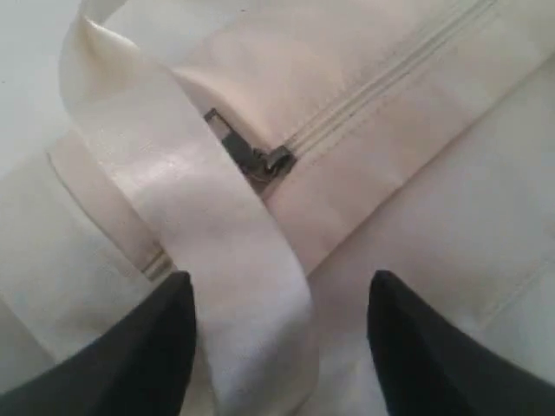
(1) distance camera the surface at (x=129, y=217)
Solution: 14.8 centimeters.
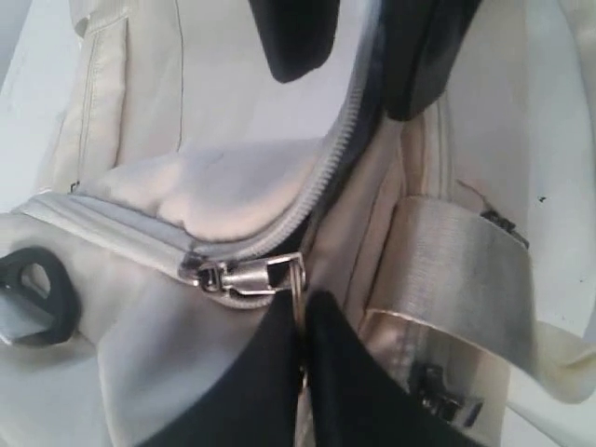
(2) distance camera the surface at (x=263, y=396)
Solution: 7.2 centimeters.
